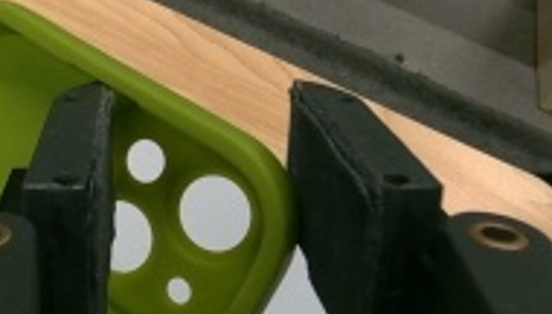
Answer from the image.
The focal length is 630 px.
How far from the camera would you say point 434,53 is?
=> 1469 millimeters
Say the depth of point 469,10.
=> 1628 millimeters
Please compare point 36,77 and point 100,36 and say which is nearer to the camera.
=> point 36,77
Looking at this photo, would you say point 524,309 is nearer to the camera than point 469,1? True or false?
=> true
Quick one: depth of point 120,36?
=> 316 millimeters
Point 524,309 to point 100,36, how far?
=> 282 millimeters
